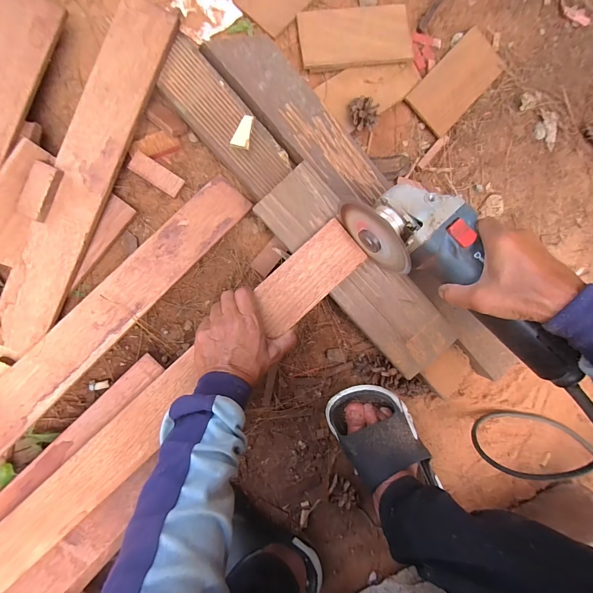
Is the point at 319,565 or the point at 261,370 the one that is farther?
the point at 319,565

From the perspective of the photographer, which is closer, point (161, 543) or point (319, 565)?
point (161, 543)

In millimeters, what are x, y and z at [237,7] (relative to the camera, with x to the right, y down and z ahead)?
(-82, -406, 420)

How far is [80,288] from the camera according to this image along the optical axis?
15.89 inches

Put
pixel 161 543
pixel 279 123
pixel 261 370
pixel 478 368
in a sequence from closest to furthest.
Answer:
pixel 161 543 < pixel 261 370 < pixel 279 123 < pixel 478 368

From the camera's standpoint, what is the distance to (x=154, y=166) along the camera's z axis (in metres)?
0.40

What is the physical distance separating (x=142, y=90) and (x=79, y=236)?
19.4 centimetres

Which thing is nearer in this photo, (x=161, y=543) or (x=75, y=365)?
(x=161, y=543)

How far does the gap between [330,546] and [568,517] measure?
34.0 cm

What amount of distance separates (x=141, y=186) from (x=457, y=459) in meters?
0.62

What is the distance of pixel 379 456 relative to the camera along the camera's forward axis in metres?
0.41

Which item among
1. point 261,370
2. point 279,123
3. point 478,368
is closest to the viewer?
point 261,370

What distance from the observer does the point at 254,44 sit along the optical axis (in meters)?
0.37

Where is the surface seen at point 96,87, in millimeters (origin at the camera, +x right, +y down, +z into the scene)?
(-238, -248, 356)

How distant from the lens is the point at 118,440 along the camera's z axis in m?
0.36

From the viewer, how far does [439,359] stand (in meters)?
0.43

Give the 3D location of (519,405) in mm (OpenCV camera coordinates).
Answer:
(351, 171, 469)

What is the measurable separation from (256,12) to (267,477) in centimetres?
67.2

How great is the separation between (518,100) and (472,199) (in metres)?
0.16

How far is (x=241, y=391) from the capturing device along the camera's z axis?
0.32 meters

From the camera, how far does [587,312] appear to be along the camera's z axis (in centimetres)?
23.0

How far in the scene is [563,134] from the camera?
0.46 m

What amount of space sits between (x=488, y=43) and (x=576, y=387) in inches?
19.71
